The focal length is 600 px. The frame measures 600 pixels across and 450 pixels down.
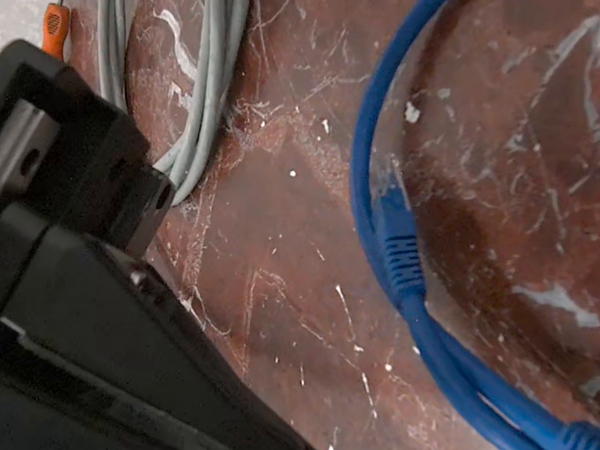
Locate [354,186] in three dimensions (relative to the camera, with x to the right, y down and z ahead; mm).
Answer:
(15, -11, 184)

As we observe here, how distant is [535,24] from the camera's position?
0.492ft

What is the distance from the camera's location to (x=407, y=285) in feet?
0.511

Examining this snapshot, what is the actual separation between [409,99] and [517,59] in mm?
37

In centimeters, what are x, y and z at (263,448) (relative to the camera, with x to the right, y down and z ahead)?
(-0.8, 4.3, 12.2)

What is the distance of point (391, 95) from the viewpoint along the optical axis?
191 mm

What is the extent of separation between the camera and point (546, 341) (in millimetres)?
147

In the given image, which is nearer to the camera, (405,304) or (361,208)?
(405,304)

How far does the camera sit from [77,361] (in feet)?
0.366

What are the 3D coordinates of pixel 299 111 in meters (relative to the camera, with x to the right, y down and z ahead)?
(-0.002, -0.041, 0.232)

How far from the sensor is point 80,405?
0.113 meters

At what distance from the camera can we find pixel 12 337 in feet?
0.372

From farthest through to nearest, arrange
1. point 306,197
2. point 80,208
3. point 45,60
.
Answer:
point 306,197 > point 80,208 > point 45,60

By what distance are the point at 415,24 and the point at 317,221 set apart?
0.077 m

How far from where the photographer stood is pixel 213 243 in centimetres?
29.4

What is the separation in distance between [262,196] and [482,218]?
0.113 metres

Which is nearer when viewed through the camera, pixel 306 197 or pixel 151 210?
pixel 151 210

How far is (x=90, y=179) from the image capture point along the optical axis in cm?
13.6

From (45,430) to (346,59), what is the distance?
147 millimetres

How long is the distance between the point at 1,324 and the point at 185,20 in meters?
0.243

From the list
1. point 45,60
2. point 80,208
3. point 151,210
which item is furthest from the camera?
point 151,210

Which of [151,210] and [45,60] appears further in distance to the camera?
[151,210]

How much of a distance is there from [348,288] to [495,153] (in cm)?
7.0
